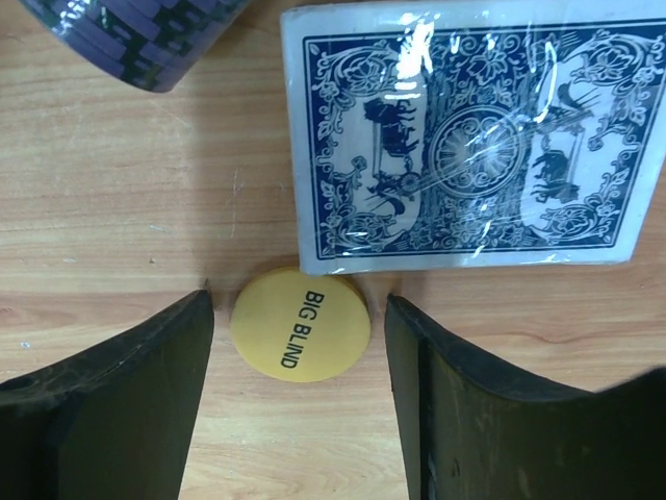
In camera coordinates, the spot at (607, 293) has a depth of fifteen centimetres.
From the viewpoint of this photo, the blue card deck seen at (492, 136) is eleven centimetres away.
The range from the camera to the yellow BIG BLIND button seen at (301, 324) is fifteen centimetres.
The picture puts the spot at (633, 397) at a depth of four centimetres.
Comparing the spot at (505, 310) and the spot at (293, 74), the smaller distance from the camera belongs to the spot at (293, 74).
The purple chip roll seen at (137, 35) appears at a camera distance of eight centimetres.
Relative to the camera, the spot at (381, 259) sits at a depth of twelve centimetres.
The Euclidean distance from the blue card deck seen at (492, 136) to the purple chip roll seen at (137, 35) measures eight centimetres.
